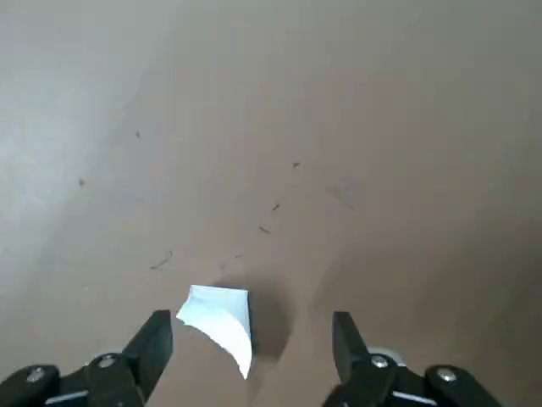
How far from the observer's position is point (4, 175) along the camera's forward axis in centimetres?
24.7

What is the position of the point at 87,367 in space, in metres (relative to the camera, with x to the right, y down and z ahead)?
(-0.056, 0.049, 0.099)

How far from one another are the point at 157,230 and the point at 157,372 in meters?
0.14

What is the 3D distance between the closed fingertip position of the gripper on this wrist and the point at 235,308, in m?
0.08

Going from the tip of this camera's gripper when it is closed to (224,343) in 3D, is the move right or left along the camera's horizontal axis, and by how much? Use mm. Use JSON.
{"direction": "left", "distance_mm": 27}

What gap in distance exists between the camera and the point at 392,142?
0.25 m

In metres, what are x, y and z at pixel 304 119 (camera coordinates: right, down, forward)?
(0.025, -0.065, 0.249)

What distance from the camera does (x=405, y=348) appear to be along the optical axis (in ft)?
0.84

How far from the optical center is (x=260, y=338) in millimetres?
255

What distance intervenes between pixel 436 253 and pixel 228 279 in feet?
0.54

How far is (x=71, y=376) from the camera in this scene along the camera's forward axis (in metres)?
0.10

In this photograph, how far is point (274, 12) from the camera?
245 millimetres

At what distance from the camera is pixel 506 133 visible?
0.25 meters

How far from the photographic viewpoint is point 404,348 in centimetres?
25.7

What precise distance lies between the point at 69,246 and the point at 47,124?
9.4cm

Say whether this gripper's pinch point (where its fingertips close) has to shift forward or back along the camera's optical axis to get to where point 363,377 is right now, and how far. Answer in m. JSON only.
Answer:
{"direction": "back", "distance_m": 0.063}

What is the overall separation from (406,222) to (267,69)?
0.518 ft

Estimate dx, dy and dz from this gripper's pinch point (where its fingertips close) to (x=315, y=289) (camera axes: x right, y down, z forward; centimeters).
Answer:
(4.2, 1.1, 9.9)

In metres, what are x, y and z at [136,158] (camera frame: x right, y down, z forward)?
(-0.103, -0.035, 0.248)

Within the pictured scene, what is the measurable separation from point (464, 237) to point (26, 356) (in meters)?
0.35

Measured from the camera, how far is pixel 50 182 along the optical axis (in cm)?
24.8

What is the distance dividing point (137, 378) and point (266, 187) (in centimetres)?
16.4
